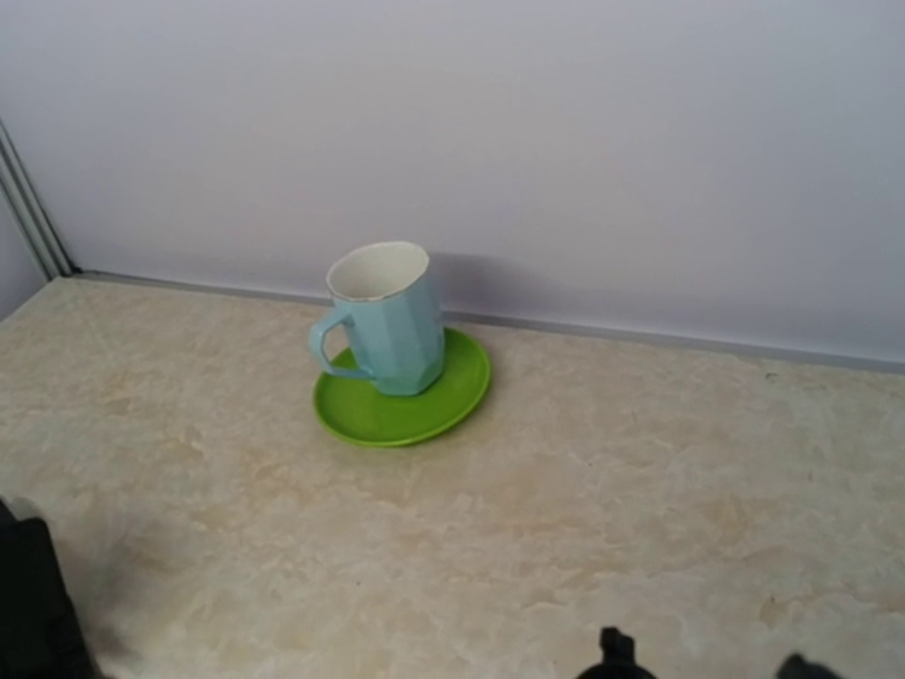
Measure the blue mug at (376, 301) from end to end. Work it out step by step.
Physical size ≈ 11.8 cm
Endpoints: (376, 244), (376, 388)
Size in the image = 388 - 244 = 144 px
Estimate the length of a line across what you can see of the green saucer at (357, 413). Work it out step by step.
Physical size ≈ 14.5 cm
Endpoints: (323, 425), (489, 364)
Size in the image = √((489 - 323)² + (425 - 364)²) = 177 px
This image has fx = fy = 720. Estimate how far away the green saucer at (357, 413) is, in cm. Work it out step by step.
Depth = focal length · physical size / size in the image = 720 · 14.5 / 177 = 59.0 cm
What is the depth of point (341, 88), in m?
0.611
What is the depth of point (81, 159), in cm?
82.1
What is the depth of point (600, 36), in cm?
49.4
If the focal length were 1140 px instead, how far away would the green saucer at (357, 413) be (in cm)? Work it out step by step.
Depth = focal length · physical size / size in the image = 1140 · 14.5 / 177 = 93.4 cm
